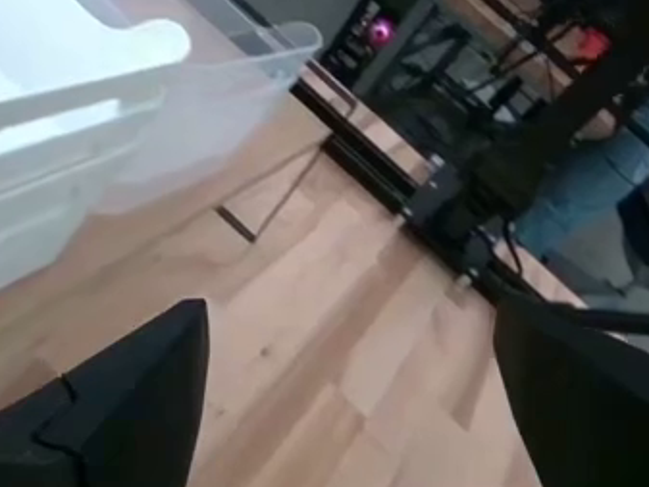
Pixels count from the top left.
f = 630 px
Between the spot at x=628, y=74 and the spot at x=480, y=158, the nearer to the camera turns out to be the spot at x=628, y=74.
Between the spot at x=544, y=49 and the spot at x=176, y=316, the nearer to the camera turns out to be the spot at x=176, y=316.
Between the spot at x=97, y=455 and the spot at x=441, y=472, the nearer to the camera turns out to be the spot at x=97, y=455.
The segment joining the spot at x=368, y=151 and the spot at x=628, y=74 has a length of 34.1 centimeters.
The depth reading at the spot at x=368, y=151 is 83.5 centimeters.
